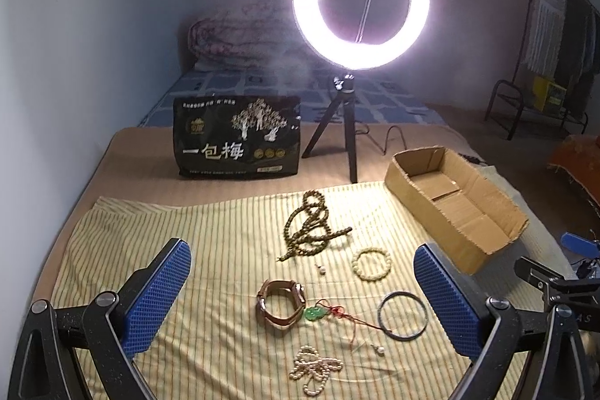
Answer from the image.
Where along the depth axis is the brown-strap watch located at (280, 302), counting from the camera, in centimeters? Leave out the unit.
30.8
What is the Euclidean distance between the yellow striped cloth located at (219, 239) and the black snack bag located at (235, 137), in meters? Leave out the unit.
0.188
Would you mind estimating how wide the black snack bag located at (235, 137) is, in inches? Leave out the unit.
6.0
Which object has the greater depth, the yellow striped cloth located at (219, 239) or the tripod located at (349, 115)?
tripod
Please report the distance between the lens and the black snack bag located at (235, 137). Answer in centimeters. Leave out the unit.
47.9
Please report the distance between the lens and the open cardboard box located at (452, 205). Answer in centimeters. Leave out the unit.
46.4
